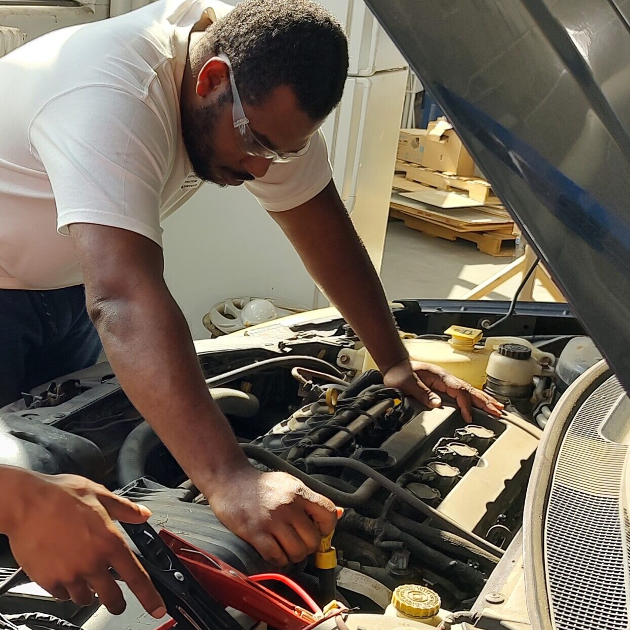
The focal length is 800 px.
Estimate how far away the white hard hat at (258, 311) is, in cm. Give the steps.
Endpoints: (240, 317), (275, 306)
True size ≈ 18.9 cm
Size in pixels = √((275 - 240)² + (317 - 306)²) = 37 px
Distance from the camera = focal length · true size / size in pixels = 800 · 18.9 / 37 = 408.6 cm
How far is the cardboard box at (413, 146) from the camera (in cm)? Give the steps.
Endpoints: (414, 128), (409, 163)
True size ≈ 31.0 cm
Size in pixels = √((414 - 409)² + (163 - 128)²) = 35 px
Distance from the camera = focal length · true size / size in pixels = 800 · 31.0 / 35 = 708.6 cm
